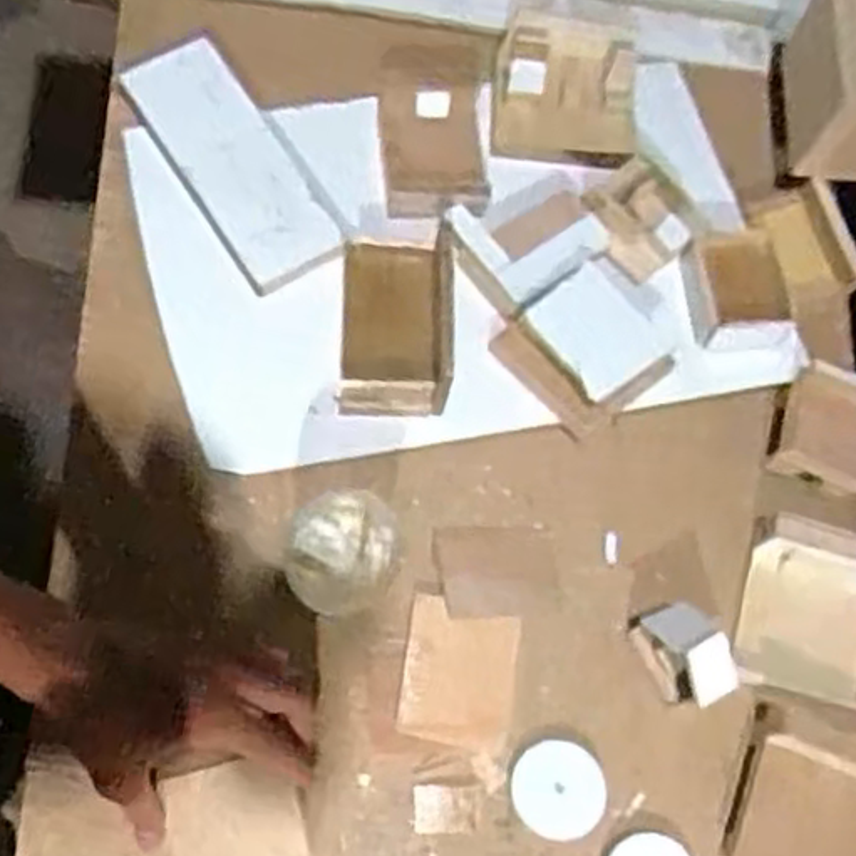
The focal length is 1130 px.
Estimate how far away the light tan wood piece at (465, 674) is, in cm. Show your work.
Opposite edges: (444, 599), (422, 743)
Real size ~ 8.8 cm
Size in the image = sqrt((444 - 422)**2 + (743 - 599)**2) = 146 px
Distance from the camera = focal length * real size / size in the image = 1130 * 8.8 / 146 = 68.1 cm
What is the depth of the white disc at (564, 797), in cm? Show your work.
Opposite edges: (557, 737), (557, 843)
Real size ~ 6.2 cm
Size in the image = 843 - 737 = 106 px
Distance from the camera = focal length * real size / size in the image = 1130 * 6.2 / 106 = 66.1 cm
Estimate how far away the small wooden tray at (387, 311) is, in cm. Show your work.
Opposite edges: (399, 241), (392, 416)
Real size ~ 11.1 cm
Size in the image = sqrt((399 - 392)**2 + (416 - 241)**2) = 175 px
Distance from the camera = focal length * real size / size in the image = 1130 * 11.1 / 175 = 71.7 cm
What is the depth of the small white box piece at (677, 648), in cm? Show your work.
Opposite edges: (659, 606), (714, 704)
Real size ~ 6.6 cm
Size in the image = sqrt((714 - 659)**2 + (704 - 606)**2) = 112 px
Distance from the camera = focal length * real size / size in the image = 1130 * 6.6 / 112 = 66.6 cm
